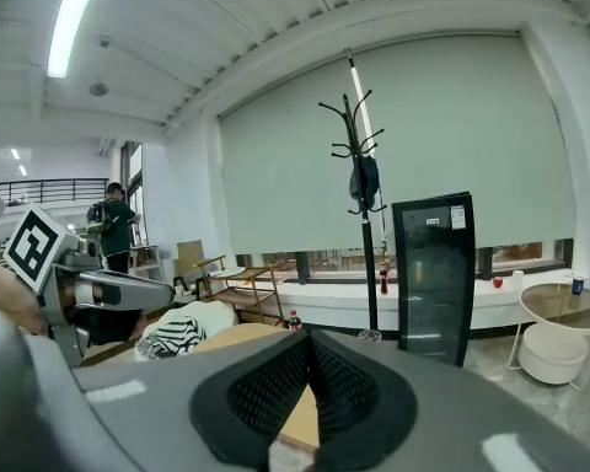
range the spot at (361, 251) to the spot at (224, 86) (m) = 2.20
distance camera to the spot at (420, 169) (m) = 1.11
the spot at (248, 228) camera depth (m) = 2.00
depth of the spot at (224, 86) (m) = 1.63
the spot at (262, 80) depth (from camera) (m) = 1.60
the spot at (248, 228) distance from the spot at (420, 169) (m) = 1.69
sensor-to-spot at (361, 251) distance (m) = 1.58
